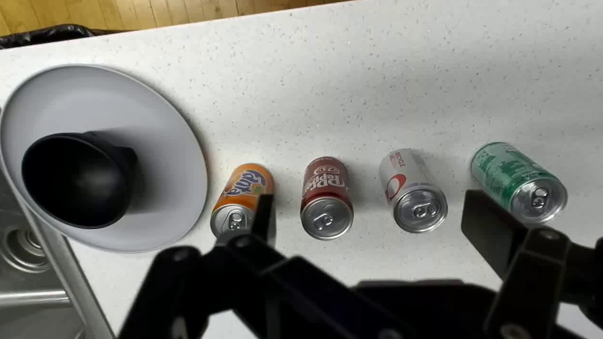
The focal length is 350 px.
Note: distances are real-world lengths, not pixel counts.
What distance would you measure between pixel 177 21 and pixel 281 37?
0.969 meters

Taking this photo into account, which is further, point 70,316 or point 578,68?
point 70,316

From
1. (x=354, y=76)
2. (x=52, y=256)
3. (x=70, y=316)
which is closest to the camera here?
(x=354, y=76)

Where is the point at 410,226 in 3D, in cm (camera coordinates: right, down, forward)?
(11.2, 5.9, 36.1)

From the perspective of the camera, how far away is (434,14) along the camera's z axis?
37.0 centimetres

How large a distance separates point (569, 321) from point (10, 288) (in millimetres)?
1038

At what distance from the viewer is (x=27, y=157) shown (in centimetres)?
39.0

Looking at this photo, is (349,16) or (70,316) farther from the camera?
(70,316)

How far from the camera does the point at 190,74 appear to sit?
41.0 centimetres

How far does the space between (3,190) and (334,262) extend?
62.1cm

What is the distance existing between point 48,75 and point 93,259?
279mm

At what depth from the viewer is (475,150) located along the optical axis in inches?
17.00

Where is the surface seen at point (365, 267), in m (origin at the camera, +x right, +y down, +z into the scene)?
(0.095, 0.144, 0.517)

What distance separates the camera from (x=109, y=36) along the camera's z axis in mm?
397

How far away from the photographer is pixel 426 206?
1.146 feet

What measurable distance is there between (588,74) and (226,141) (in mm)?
426

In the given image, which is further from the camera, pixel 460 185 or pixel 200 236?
pixel 200 236

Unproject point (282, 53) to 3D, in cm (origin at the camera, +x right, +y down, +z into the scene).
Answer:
(-2.1, -13.2, 39.5)

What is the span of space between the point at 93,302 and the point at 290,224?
1.188 feet

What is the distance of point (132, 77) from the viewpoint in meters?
0.403

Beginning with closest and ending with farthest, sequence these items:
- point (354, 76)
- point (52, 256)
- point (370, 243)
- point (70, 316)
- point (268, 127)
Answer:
point (354, 76), point (268, 127), point (370, 243), point (52, 256), point (70, 316)

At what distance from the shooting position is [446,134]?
0.425 metres

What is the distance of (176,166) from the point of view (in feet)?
1.499
